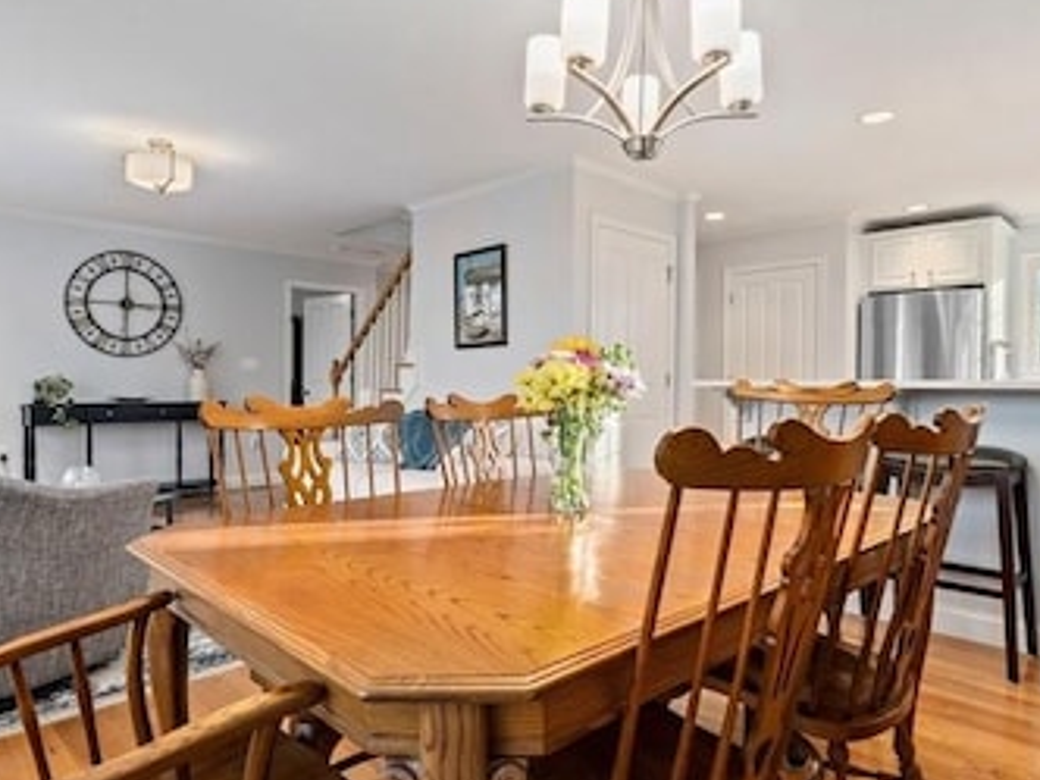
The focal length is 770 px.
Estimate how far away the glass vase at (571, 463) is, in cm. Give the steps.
Edge pixels: (574, 409), (579, 518)
True span ≈ 24.9 cm
Span in pixels = √((579 - 574)² + (518 - 409)²) = 109 px
Depth = focal length · true span / span in pixels = 770 · 24.9 / 109 = 175.9 cm
